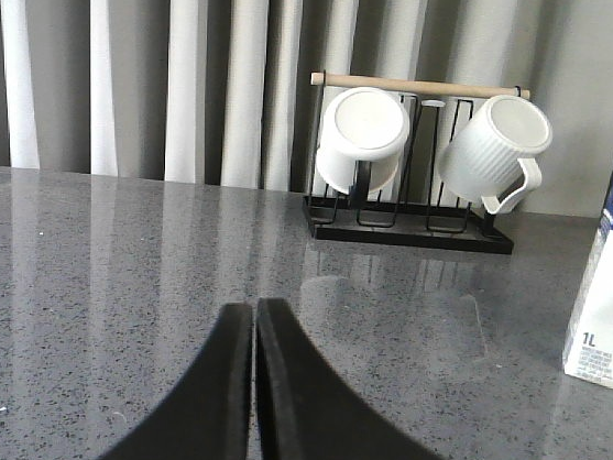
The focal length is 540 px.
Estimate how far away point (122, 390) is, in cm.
32.3
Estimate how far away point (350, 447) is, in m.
0.065
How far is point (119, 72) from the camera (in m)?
0.746
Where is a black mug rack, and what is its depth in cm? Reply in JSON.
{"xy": [338, 216], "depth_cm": 65.8}
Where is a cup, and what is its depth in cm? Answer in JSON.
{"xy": [495, 150], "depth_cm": 55.1}
